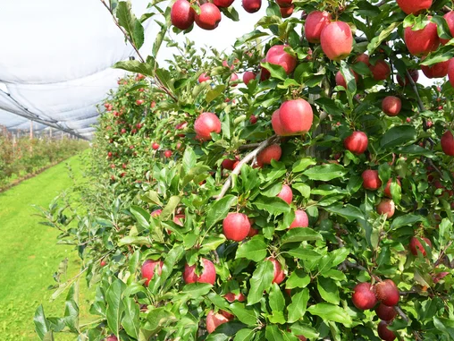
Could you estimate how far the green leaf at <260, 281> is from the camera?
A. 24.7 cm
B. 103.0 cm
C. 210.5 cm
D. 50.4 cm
B. 103.0 cm
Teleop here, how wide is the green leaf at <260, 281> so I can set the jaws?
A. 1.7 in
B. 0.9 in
A. 1.7 in
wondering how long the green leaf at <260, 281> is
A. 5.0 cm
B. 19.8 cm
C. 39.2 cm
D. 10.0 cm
D. 10.0 cm
